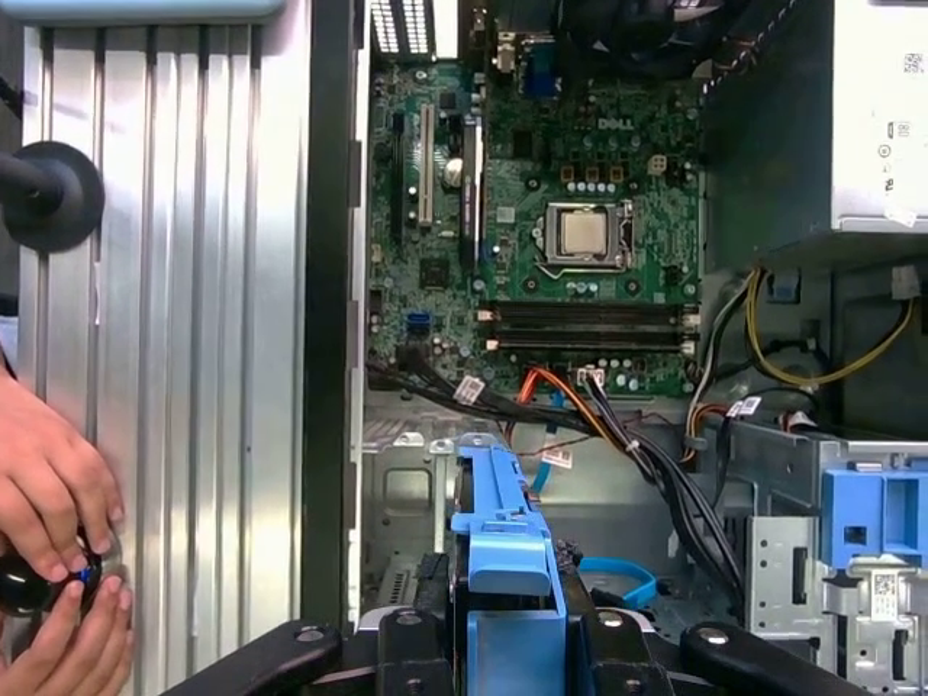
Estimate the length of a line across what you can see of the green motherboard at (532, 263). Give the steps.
True size ≈ 19.9 cm
Endpoints: (529, 364), (539, 96)
Apparent size = √((539 - 529)² + (364 - 96)²) = 268 px
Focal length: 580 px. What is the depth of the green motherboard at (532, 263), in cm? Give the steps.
Depth = focal length × true size / apparent size = 580 × 19.9 / 268 = 43.1 cm
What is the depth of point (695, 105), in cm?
42.5
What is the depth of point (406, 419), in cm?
41.4
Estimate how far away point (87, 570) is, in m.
0.412
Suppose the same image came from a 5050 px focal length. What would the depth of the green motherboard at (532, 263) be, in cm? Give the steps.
Depth = focal length × true size / apparent size = 5050 × 19.9 / 268 = 375.0 cm
